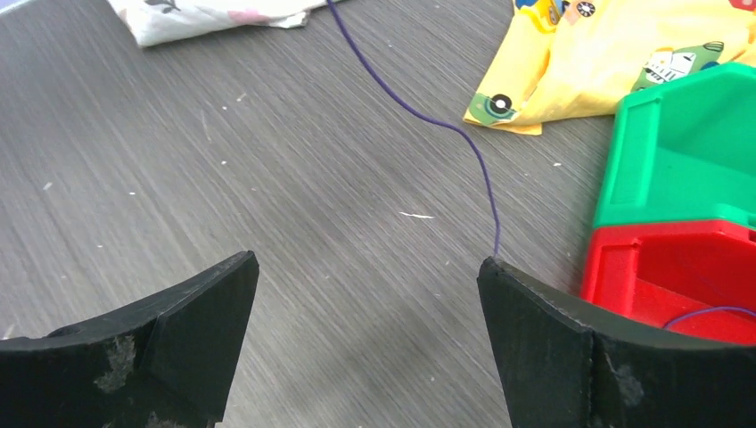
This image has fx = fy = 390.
If the soft yellow printed cloth @ (591, 49) were pushed to the left in the image, would it end up nearer the photo's centre?
(1) no (2) yes
2
Does the right half of the photo contain more or less of the soft yellow printed cloth @ (591, 49) than the left half?
(1) less (2) more
2
